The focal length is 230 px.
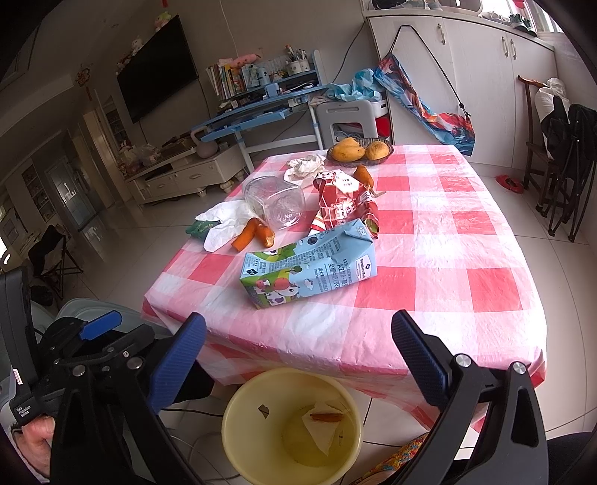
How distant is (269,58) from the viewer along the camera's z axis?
1.12m

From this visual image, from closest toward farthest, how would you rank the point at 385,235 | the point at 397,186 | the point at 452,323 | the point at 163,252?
the point at 452,323 < the point at 385,235 < the point at 397,186 < the point at 163,252

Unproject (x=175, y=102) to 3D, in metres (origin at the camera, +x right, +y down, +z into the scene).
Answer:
(-1.126, -1.352, 1.552)

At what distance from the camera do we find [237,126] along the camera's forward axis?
1.03 metres

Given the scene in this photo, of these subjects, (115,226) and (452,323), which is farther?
(115,226)

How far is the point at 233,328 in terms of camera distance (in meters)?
0.21

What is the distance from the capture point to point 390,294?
7.62 inches

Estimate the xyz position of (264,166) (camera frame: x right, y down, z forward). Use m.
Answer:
(-0.083, -0.205, 0.531)

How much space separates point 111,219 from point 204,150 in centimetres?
239.2

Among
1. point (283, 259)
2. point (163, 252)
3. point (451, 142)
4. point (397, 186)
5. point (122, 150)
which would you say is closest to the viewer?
point (283, 259)

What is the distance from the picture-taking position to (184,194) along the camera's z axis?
1973 mm

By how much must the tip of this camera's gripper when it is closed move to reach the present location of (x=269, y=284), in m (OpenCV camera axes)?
(-0.025, -0.008, 0.064)

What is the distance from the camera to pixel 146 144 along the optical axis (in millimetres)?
1824

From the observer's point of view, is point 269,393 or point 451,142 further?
point 451,142

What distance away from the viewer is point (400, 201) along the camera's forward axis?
298mm

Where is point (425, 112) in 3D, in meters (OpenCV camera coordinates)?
(0.634, -0.691, 0.862)

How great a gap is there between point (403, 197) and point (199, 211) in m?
1.53

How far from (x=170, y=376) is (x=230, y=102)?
1627 mm

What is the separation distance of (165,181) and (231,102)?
0.99m

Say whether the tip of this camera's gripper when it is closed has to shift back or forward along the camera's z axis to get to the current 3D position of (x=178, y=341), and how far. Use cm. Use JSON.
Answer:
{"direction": "back", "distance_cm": 5.1}

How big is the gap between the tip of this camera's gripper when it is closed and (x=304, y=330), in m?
0.07

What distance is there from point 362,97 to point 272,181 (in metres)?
0.98

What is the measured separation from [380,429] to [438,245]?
1.460 ft

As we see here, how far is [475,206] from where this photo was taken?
0.24 m

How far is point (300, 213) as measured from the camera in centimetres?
30.5

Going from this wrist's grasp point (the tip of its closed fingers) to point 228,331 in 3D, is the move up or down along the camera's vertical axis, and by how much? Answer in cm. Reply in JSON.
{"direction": "down", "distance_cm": 4.3}
